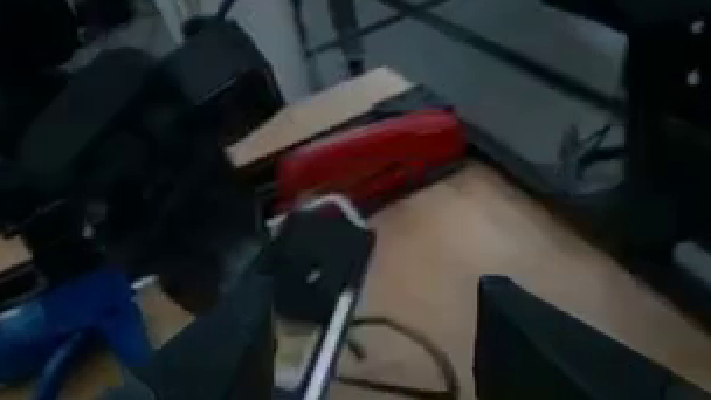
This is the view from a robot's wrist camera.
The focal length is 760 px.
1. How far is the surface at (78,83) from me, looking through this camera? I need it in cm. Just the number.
26.2
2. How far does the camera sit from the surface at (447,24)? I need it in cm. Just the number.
261.6
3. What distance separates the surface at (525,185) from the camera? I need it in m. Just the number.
0.633
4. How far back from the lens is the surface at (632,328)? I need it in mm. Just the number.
505
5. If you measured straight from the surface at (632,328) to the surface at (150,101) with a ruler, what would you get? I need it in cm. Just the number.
36.1
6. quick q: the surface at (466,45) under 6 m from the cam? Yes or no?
yes
